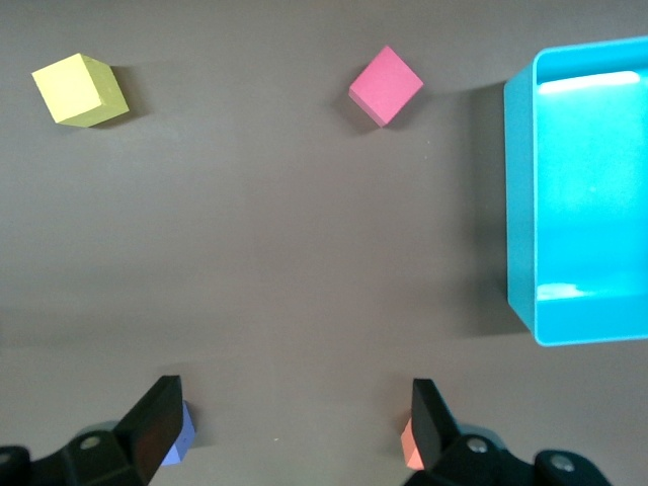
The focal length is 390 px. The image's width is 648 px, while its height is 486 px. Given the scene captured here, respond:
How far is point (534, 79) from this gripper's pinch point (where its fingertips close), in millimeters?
391

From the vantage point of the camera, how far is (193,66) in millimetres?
496

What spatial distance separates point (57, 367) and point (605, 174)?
0.83 m

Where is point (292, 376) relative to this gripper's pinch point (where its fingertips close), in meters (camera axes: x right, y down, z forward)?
(-0.041, 0.137, 0.420)

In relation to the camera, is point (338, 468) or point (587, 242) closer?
point (587, 242)

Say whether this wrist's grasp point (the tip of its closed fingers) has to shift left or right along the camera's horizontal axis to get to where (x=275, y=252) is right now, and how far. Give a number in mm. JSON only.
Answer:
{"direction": "left", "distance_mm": 59}

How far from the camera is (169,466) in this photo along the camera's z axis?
2.063 ft

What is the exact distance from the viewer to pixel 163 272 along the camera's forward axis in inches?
21.95

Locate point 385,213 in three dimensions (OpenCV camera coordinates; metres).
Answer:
(0.079, -0.042, 0.527)

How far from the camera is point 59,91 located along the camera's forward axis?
1.480 ft

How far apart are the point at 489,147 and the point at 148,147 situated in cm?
44.8

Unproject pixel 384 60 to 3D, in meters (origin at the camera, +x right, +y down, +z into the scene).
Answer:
(0.064, -0.204, 0.431)

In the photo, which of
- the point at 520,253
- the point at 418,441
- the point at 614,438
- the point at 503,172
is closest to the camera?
the point at 418,441

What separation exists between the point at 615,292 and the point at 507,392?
0.669ft

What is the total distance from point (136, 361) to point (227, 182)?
12.21 inches

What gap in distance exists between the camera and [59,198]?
540 mm

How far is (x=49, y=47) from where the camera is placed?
1.634 ft

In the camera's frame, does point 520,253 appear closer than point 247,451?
Yes

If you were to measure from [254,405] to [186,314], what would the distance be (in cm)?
17.5

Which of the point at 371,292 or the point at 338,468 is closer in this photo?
the point at 371,292

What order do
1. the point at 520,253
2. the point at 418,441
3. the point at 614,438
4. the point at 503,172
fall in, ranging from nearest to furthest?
the point at 418,441 < the point at 520,253 < the point at 503,172 < the point at 614,438

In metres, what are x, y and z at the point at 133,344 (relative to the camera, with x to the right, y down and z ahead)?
(-0.290, 0.150, 0.584)

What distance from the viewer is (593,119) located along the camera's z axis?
48.7 centimetres

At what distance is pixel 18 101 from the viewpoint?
0.52 meters

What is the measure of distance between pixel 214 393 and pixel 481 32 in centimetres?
61.8

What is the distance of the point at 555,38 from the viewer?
1.553 feet

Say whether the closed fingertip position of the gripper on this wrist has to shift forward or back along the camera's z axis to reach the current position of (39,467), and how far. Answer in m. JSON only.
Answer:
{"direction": "back", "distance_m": 0.061}
